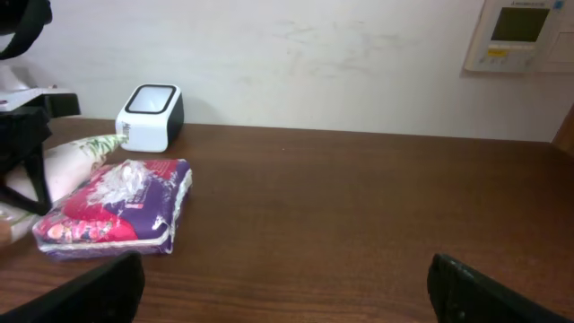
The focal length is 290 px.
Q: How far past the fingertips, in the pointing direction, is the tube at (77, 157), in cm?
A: Roughly 22.5 cm
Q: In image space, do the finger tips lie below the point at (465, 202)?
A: Yes
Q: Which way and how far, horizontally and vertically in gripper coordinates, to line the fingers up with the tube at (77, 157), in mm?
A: Left: 236 mm / down: 62 mm
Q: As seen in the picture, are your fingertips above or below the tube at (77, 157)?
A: Below
